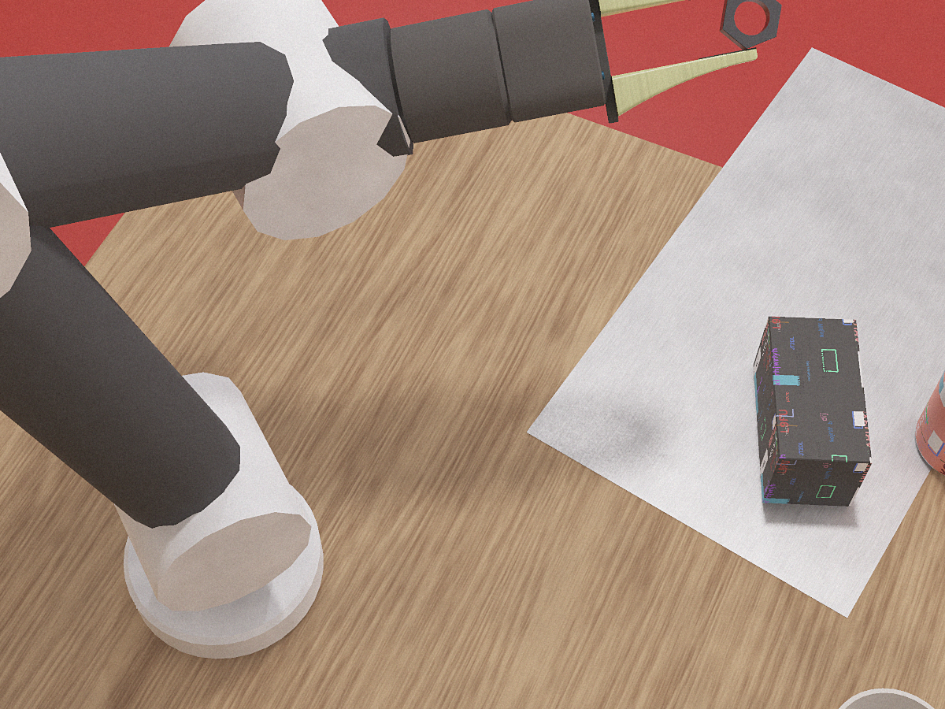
In the real scene, the surface at (672, 265) and the nut at (743, 38) are separated by 0.39 metres, point to point.
By my estimate, the box at (811, 412) is 1.07 metres from the camera.
The distance from the camera to the nut at (743, 38) is 0.85 metres.
Relative to the camera, the surface at (865, 437) sits at a depth of 1.05 metres.
The depth of the surface at (672, 265) exceeds that of the surface at (593, 16) by 0.39 metres.
The depth of the surface at (340, 275) is 1.22 metres.
